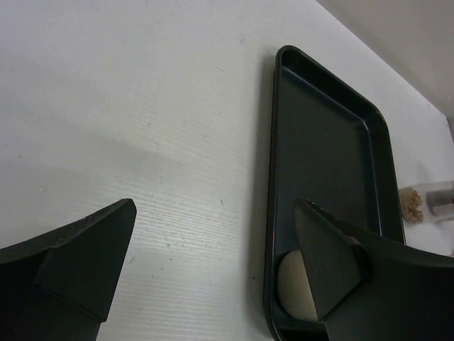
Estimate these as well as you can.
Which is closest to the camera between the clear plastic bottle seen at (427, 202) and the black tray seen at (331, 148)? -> black tray
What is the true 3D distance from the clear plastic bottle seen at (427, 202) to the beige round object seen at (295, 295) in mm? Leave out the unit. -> 332
